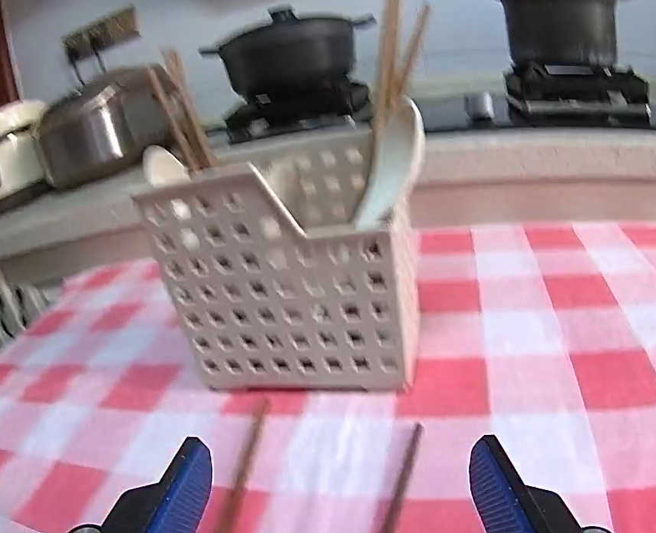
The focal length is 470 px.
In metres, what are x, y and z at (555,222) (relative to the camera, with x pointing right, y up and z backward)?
(0.250, 0.055, -0.484)

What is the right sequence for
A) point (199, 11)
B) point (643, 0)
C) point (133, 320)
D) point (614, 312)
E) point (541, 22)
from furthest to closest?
point (199, 11) → point (643, 0) → point (541, 22) → point (133, 320) → point (614, 312)

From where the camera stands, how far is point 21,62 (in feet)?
3.762

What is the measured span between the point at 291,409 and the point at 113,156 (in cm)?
74.2

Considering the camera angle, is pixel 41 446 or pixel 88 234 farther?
pixel 88 234

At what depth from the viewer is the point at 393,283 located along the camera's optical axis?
0.246m

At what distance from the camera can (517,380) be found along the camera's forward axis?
267mm

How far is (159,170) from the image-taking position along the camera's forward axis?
0.269 metres

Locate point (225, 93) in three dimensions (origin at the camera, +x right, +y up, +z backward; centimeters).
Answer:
(-24.9, 43.1, -109.6)

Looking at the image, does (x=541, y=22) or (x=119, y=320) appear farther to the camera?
(x=541, y=22)

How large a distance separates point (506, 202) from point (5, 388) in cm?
55.6

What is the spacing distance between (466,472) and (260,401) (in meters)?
0.141

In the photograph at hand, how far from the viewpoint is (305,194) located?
317 mm

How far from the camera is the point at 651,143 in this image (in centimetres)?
41.4

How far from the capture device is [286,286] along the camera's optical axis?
265 millimetres

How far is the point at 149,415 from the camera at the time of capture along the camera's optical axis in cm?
30.3

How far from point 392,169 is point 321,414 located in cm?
14.9

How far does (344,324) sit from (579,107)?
1.849ft

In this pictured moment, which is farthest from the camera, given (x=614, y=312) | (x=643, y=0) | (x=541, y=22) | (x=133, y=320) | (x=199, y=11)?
(x=199, y=11)

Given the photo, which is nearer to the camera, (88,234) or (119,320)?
(119,320)

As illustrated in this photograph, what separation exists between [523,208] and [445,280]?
6.26 inches

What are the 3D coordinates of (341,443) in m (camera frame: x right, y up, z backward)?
(0.007, -0.097, -0.248)

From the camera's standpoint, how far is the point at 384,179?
0.868ft
